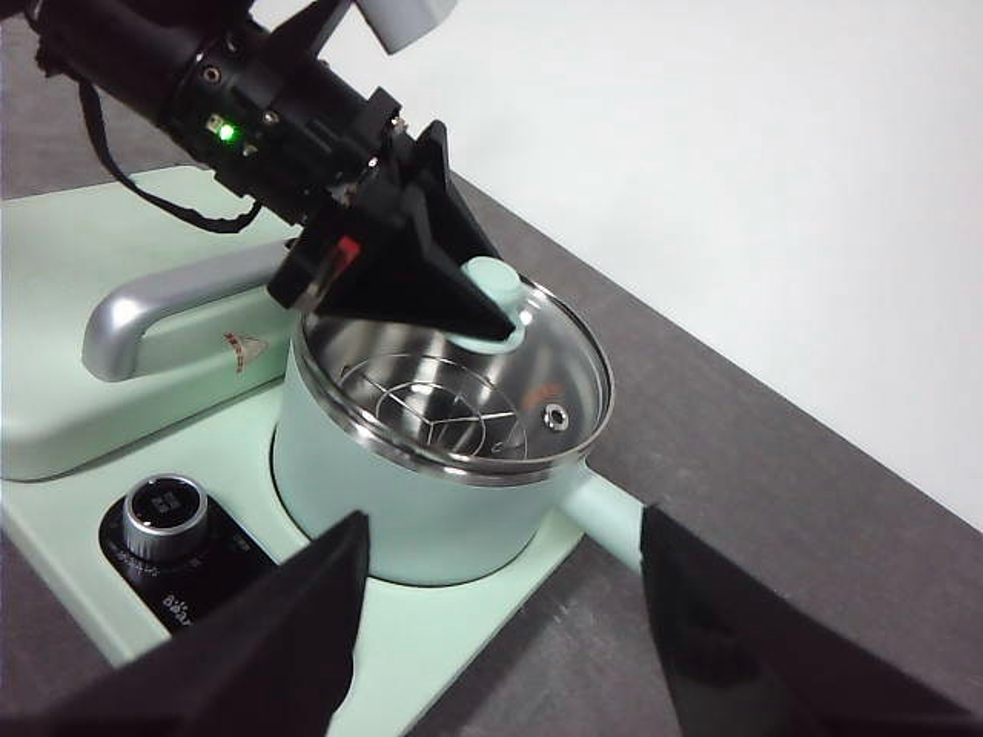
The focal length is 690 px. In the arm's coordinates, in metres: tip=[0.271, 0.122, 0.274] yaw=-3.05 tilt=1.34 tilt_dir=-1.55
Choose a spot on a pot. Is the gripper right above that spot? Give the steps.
Pot: pixel (441, 490)
Where the gripper would land: below the image
Gap right in the image ≈ 0.008 m
Gap up in the image ≈ 0.123 m
Image right, in the arm's axes = (cos(yaw), sin(yaw)) = (cos(-3.05), sin(-3.05)) = (-0.996, -0.091)
Image up, in the arm's axes = (-sin(yaw), cos(yaw)) = (0.091, -0.996)
Move = gap right · image right + gap up · image up = 0.008 · (-0.996, -0.091) + 0.123 · (0.091, -0.996) = (0.003, -0.123) m
Goal = tip + move = (0.271, 0.122) + (0.003, -0.123) = (0.274, -0.001) m
Distance to move = √(0.003² + (-0.123)²) = 0.123 m
Lined up (within 0.02 m)? 0.123 ≥ 0.02, so no
